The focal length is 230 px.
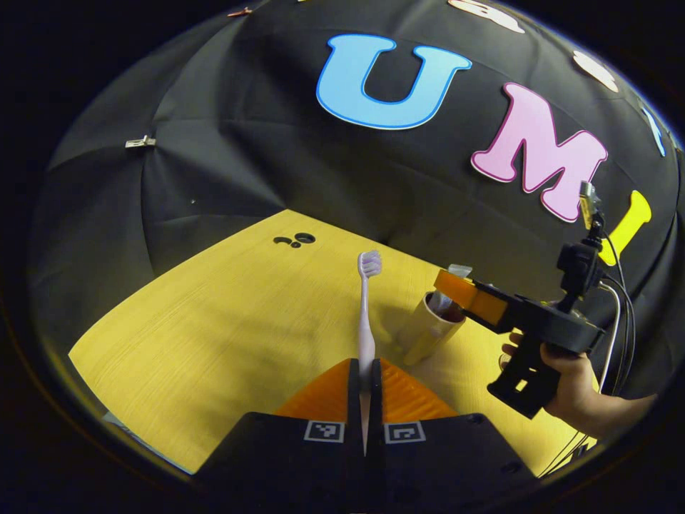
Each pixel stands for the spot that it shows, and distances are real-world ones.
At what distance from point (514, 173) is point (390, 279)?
41.8 cm

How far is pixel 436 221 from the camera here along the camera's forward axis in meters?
0.550

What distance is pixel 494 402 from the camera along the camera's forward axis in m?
0.239

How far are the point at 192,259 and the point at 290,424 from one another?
1.409 ft

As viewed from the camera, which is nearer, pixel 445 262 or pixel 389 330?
pixel 389 330

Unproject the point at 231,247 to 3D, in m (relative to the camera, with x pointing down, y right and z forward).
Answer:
(-0.025, -0.243, 0.459)

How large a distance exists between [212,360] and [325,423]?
24.7cm

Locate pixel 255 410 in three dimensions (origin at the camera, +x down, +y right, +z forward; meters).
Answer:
(0.193, -0.106, 0.188)

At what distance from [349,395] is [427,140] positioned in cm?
52.9

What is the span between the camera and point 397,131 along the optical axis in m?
0.429

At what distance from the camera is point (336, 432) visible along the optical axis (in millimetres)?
56

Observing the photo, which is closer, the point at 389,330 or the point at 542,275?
the point at 389,330

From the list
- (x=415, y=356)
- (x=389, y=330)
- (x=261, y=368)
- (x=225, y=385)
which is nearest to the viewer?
(x=225, y=385)

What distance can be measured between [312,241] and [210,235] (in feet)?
1.072

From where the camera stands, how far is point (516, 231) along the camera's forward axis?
0.470 metres

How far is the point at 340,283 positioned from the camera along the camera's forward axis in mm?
453

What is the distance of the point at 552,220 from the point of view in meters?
0.401

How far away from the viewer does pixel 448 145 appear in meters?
0.413

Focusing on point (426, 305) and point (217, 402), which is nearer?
point (217, 402)

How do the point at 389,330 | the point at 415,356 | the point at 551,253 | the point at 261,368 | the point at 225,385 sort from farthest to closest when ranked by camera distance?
the point at 551,253 > the point at 389,330 > the point at 415,356 > the point at 261,368 > the point at 225,385

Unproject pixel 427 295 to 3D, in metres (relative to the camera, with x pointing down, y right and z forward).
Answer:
(0.066, 0.129, 0.325)

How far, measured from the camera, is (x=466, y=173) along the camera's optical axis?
1.436ft

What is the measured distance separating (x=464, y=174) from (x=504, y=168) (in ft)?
0.336
